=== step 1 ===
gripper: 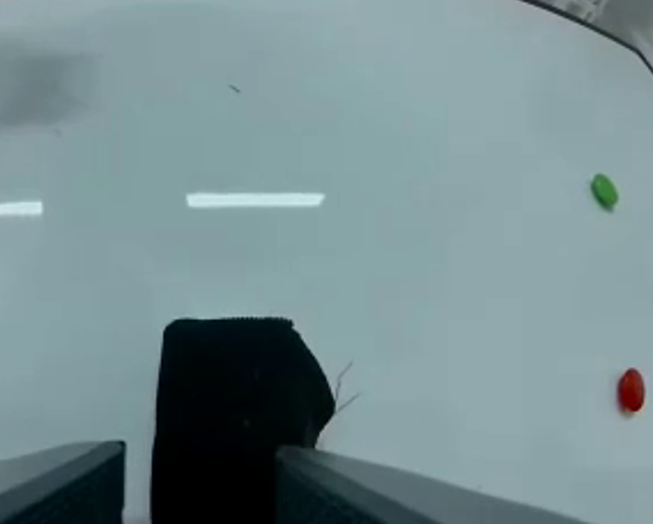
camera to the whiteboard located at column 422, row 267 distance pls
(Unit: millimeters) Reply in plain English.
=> 213 millimetres or so.
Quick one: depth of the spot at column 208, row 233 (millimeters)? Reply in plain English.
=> The camera is 183 millimetres from the spot at column 208, row 233.
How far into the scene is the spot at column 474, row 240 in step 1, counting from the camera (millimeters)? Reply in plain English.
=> I'd estimate 234 millimetres.
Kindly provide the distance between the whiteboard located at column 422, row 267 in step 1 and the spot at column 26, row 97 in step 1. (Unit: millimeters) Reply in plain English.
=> It comes to 310 millimetres.
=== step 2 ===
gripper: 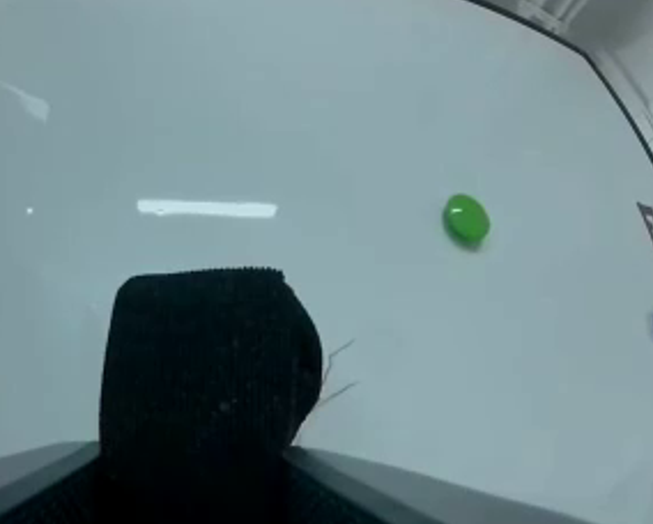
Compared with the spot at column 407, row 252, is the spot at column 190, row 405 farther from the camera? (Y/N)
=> N
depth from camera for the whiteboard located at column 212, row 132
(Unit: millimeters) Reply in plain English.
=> Close to 180 millimetres.
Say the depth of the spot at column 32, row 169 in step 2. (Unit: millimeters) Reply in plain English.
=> Its depth is about 132 millimetres.
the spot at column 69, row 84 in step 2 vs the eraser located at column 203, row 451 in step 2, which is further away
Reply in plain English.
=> The spot at column 69, row 84 in step 2 is further.
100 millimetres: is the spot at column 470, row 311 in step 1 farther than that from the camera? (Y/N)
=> Y
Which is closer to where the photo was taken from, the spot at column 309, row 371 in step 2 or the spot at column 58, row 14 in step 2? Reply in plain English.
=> The spot at column 309, row 371 in step 2 sits closer.
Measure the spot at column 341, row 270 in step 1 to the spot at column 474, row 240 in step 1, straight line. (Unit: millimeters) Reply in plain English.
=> approx 97 millimetres
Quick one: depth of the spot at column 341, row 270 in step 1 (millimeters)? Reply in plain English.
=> It's roughly 197 millimetres from the lens.
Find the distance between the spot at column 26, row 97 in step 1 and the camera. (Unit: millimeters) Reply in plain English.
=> Its depth is about 186 millimetres.
